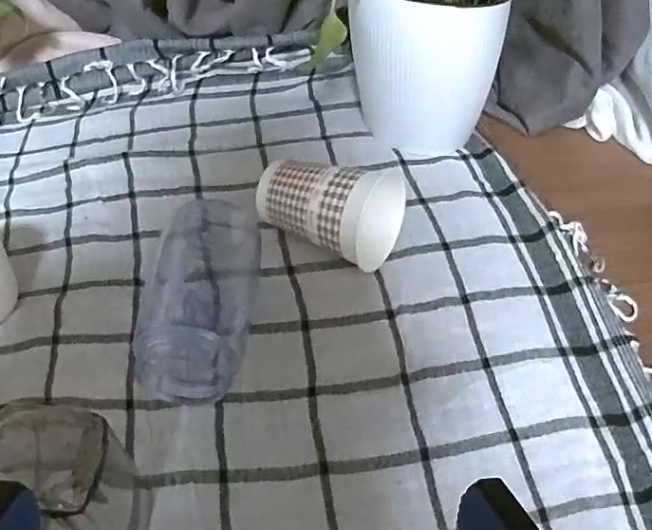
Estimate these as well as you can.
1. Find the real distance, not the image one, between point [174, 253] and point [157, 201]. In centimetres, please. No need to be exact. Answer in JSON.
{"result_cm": 14}
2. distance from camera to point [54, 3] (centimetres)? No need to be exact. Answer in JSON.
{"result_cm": 60}
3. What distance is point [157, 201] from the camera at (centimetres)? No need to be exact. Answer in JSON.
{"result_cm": 49}
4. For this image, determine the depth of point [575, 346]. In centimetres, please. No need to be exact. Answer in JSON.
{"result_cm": 39}
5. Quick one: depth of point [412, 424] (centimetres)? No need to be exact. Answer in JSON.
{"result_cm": 35}
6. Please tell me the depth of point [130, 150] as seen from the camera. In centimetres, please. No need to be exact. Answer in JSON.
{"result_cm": 54}
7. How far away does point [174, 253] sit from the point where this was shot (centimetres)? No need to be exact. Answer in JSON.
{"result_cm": 36}
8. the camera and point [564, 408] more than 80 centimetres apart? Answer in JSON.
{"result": false}
